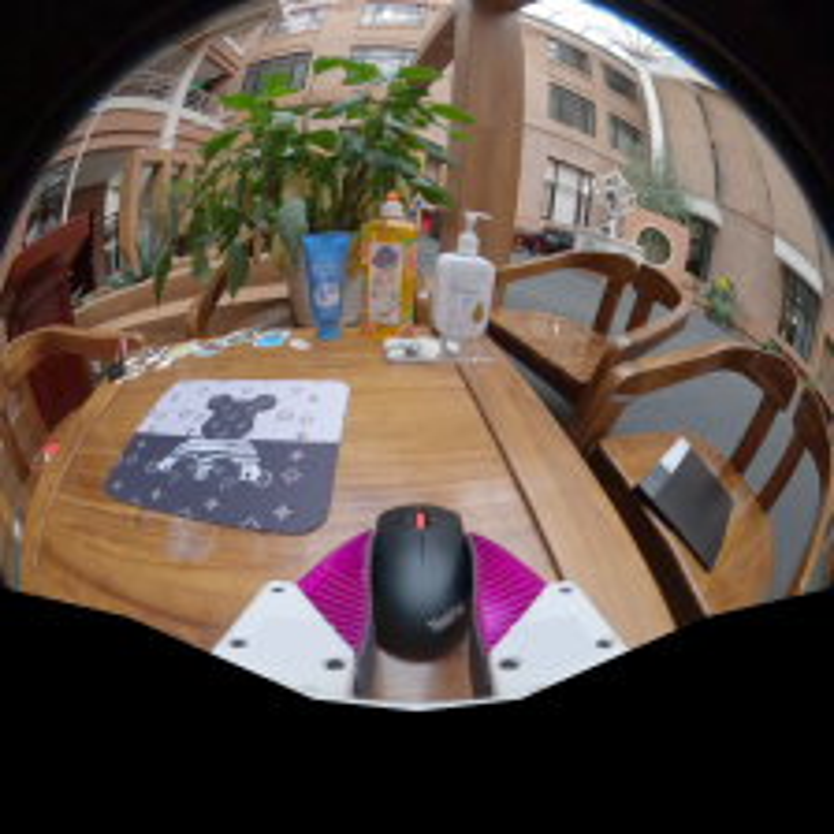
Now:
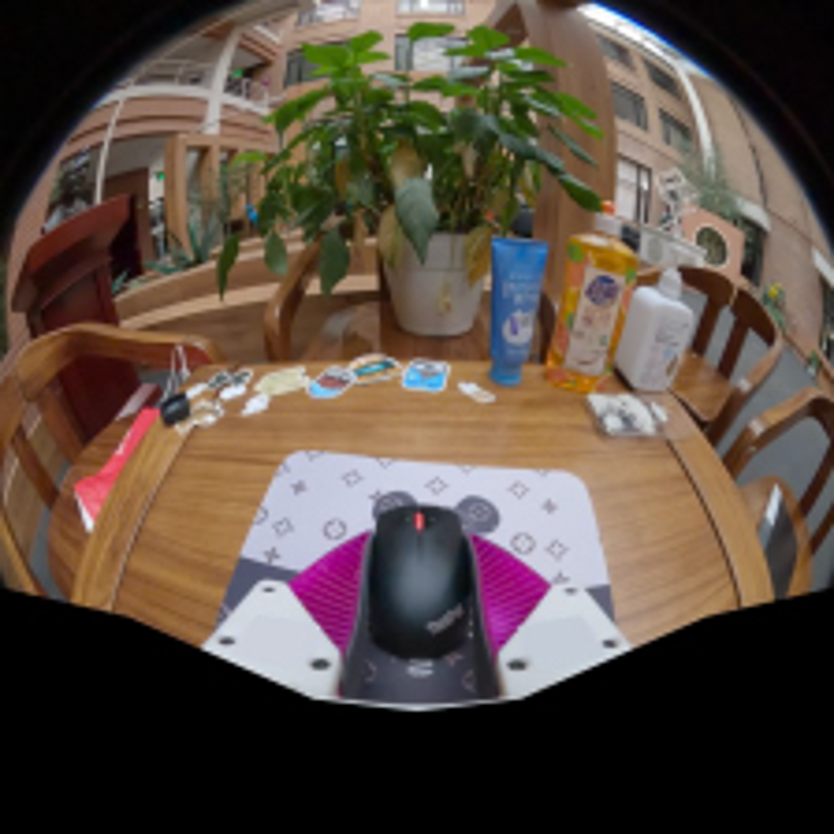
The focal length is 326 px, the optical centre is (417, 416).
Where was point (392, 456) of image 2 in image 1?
[230, 379]
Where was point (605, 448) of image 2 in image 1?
[383, 370]
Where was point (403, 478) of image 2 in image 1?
[230, 390]
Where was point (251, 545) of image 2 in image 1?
[142, 427]
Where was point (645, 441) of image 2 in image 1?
[430, 365]
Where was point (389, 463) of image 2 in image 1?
[225, 382]
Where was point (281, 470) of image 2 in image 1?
[167, 392]
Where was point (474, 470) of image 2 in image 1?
[273, 382]
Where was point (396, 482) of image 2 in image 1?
[226, 391]
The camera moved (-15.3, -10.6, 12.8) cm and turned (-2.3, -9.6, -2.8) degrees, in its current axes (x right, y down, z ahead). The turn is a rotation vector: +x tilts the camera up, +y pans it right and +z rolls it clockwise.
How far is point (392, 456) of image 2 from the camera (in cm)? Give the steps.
In image 1: (230, 379)
Lens distortion: too large to triangulate
Depth ~ 27.4 cm
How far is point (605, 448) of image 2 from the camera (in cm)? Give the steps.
In image 1: (383, 370)
Lens distortion: too large to triangulate
Depth ~ 27.8 cm
